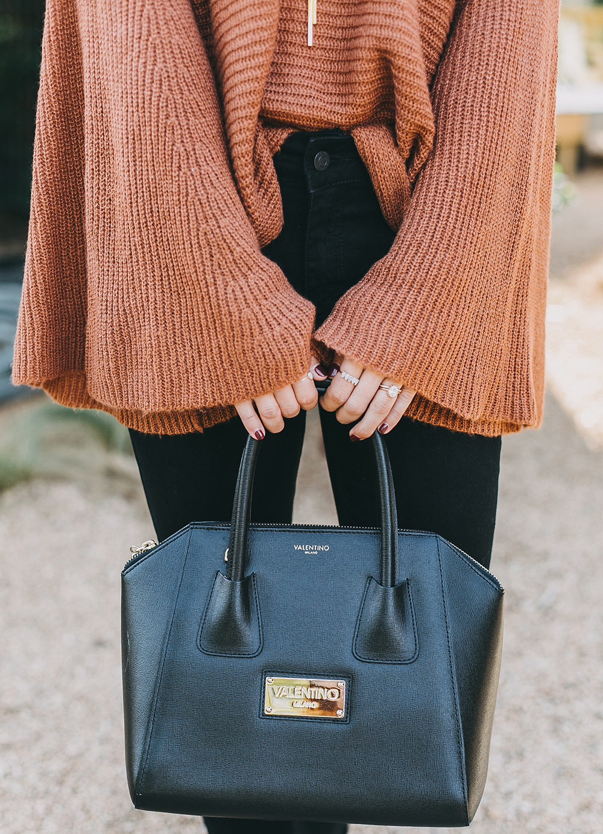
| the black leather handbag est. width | 12.3 inches |
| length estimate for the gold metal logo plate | 2.7 inches |
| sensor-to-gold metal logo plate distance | 31.0 inches |
